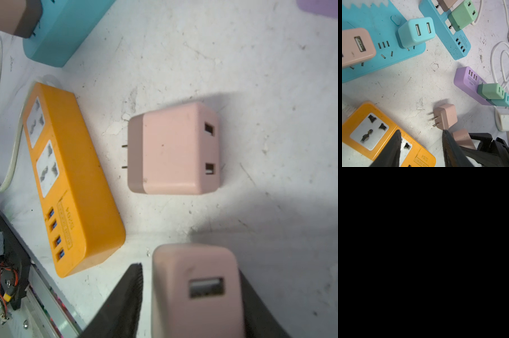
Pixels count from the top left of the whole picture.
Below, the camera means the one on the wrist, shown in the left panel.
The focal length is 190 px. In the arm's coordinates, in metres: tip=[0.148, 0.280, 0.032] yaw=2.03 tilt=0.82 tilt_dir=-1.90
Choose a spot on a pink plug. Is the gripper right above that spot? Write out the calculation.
Pink plug: at (196, 293)
Spot straight below the gripper: (179, 272)
Error right in the image ≈ 0.023 m
Error up in the image ≈ 0.008 m (as if seen from straight overhead; perspective puts the point's pixel below the landing spot)
Image right, in the arm's axes = (cos(yaw), sin(yaw)) = (cos(2.03), sin(2.03)) = (-0.443, 0.896)
Image up, in the arm's axes = (-sin(yaw), cos(yaw)) = (-0.896, -0.443)
Move = error right × image right + error up × image up = 0.023 × (-0.443, 0.896) + 0.008 × (-0.896, -0.443) = (-0.017, 0.017) m
Target = tip + move = (0.148, 0.280) + (-0.017, 0.017) = (0.131, 0.297) m
Length of the move = √((-0.017)² + 0.017²) = 0.024 m
Lined up (within 0.02 m)? 0.024 ≥ 0.02, so no
